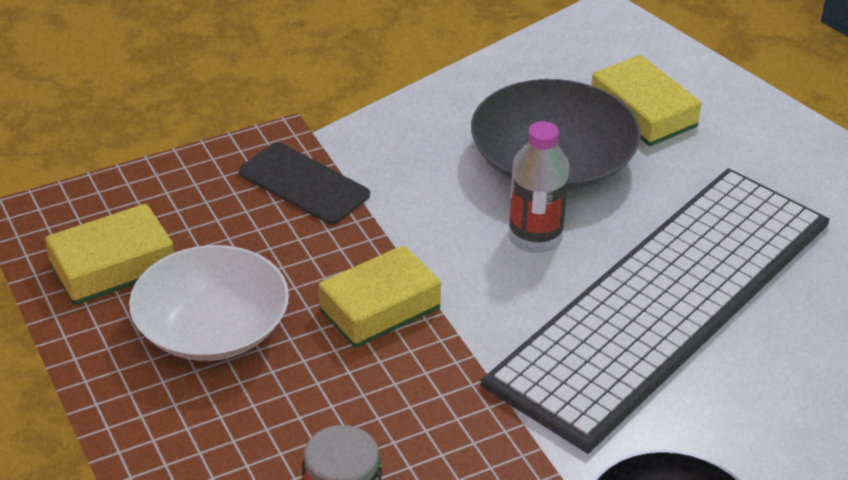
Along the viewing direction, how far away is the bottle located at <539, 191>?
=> Approx. 1.67 m
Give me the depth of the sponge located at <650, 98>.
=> Approx. 1.87 m
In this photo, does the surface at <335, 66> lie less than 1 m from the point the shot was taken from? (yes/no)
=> No
